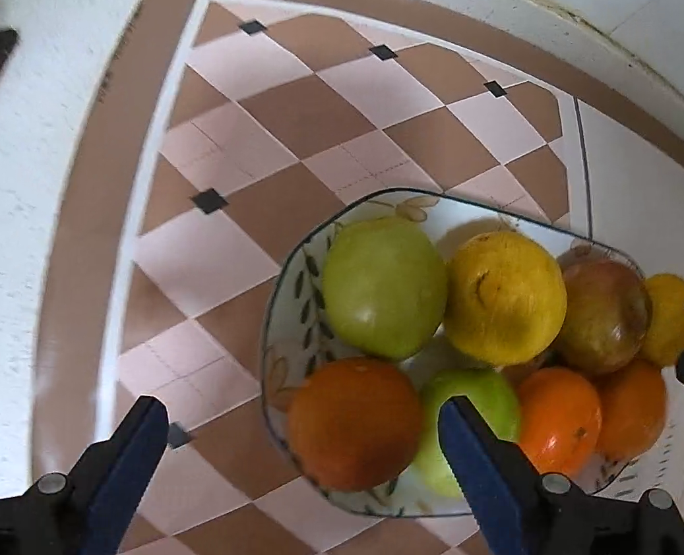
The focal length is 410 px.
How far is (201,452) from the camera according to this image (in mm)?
182

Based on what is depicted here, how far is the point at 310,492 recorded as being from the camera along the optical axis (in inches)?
7.54

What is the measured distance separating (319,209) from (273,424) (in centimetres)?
11.1

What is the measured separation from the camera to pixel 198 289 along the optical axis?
19.2cm

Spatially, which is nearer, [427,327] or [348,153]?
[427,327]

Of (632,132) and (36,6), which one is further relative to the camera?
(632,132)

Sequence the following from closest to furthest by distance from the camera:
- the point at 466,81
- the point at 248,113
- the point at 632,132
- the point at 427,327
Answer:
1. the point at 427,327
2. the point at 248,113
3. the point at 466,81
4. the point at 632,132

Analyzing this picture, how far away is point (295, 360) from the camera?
0.18m

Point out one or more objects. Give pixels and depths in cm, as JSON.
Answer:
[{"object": "diamond-pattern tile counter", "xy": [299, 119], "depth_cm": 21.5}]

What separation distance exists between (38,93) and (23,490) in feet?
0.80

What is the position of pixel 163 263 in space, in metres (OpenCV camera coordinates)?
(-0.089, -0.008, 0.189)

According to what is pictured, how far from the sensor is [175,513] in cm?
17.4

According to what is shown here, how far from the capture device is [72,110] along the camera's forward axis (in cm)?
18.5

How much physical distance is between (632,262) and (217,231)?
26.5 centimetres

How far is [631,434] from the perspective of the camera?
18.4 cm

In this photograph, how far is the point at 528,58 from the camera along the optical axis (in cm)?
26.3

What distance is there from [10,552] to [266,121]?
8.62 inches

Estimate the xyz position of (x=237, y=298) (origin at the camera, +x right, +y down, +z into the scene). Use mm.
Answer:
(-51, 10, 196)
